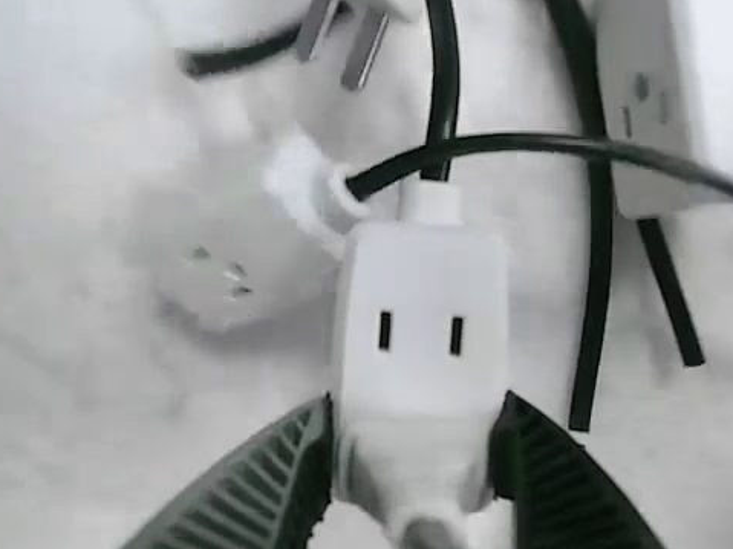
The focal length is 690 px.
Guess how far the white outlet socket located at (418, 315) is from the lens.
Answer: 11.4 centimeters.
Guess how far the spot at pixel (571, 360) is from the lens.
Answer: 17.2 centimeters.
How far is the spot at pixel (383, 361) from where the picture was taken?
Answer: 11.4 centimeters.
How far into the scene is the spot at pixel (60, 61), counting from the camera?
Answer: 17.5 centimeters.
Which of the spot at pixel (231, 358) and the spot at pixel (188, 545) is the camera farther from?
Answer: The spot at pixel (231, 358).
